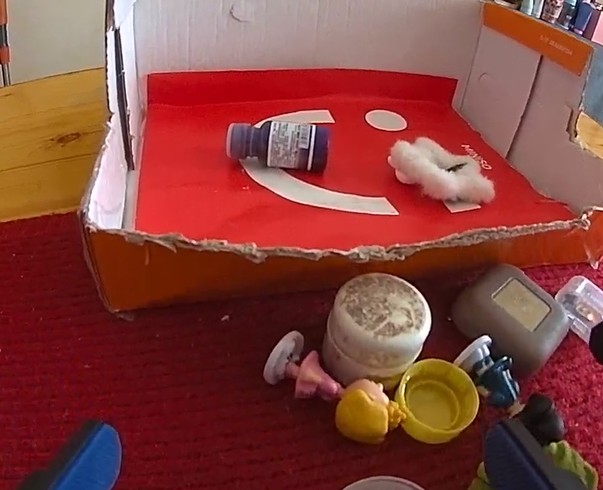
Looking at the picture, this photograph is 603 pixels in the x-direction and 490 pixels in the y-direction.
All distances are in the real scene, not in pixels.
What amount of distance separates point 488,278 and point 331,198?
95 mm

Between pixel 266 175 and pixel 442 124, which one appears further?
pixel 442 124

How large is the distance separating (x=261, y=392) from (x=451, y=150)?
0.23 metres

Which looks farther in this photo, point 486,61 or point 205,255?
point 486,61

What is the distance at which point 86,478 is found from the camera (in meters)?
0.08

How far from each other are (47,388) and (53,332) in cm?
2.7

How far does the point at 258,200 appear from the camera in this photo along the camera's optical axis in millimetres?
232

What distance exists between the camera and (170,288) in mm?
161

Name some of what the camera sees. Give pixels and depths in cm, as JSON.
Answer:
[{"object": "box", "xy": [344, 259], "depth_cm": 15.0}, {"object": "red mat", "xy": [13, 338], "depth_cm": 15.4}, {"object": "white jar", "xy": [376, 327], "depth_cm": 14.1}]

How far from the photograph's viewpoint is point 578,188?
0.809ft

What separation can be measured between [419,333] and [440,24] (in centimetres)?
29.0

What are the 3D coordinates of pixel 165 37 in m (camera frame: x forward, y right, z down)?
(0.283, -0.096, -0.152)

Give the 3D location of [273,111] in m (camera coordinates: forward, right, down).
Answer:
(0.321, -0.021, -0.101)

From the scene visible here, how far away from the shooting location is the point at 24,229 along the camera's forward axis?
0.21 meters

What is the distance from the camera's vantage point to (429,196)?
0.25 meters

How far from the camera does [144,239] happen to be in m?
0.14

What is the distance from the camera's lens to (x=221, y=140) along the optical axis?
282 millimetres

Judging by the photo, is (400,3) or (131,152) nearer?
(131,152)
